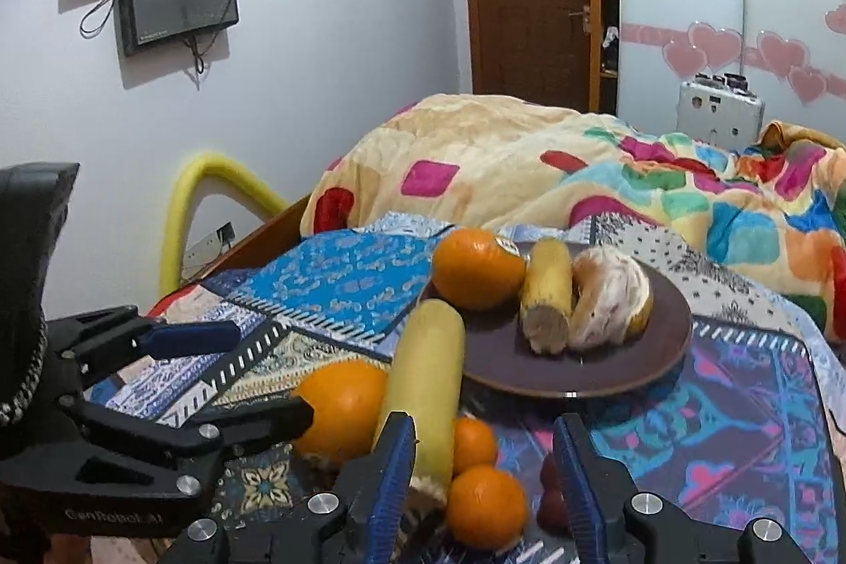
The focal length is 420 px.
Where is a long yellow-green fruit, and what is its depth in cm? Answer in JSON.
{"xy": [426, 377], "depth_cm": 18.4}
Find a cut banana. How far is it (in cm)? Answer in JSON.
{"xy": [547, 297], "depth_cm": 25.6}
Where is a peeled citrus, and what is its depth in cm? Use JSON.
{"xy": [614, 297], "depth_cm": 25.1}
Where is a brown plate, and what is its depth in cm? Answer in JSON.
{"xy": [654, 351], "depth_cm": 25.0}
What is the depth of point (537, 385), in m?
0.233
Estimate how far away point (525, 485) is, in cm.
19.6
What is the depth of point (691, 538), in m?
0.064
